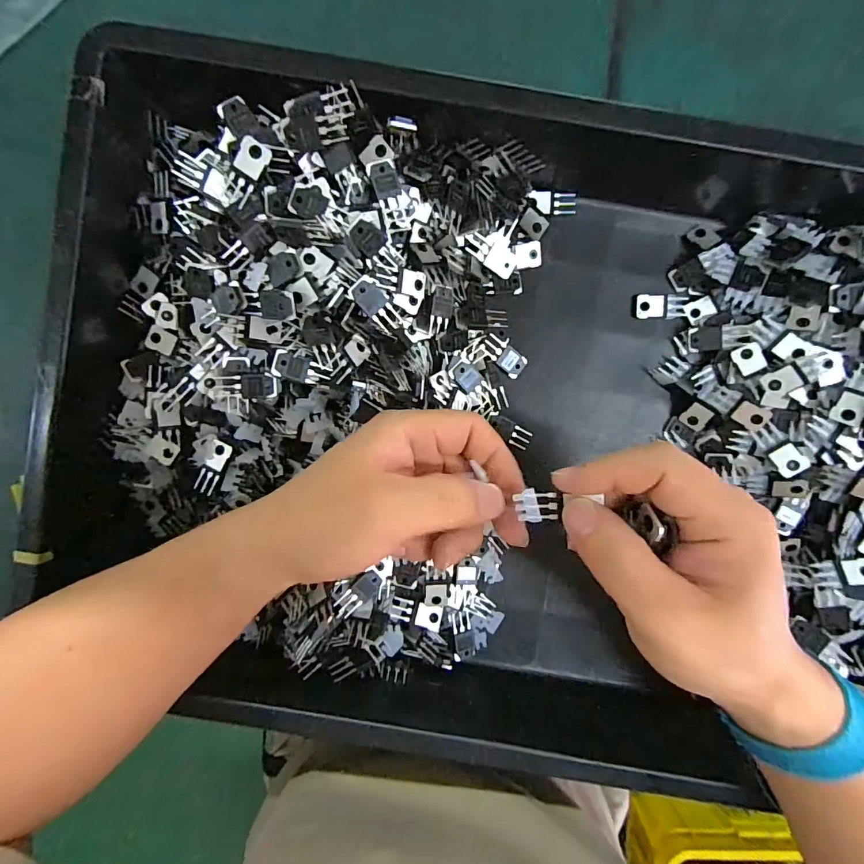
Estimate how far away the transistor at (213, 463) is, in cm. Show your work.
Edge pixels: (224, 442), (199, 494)
True size ≈ 3.7 cm
Apparent size = √((224 − 199)² + (494 − 442)²) = 58 px
Focal length ≈ 450 px
Depth = focal length × true size / apparent size = 450 × 3.7 / 58 = 28.7 cm
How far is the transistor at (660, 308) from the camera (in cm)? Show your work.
Edge pixels: (633, 305), (685, 305)
True size ≈ 3.5 cm
Apparent size = 685 − 633 = 52 px
Depth = focal length × true size / apparent size = 450 × 3.5 / 52 = 30.3 cm
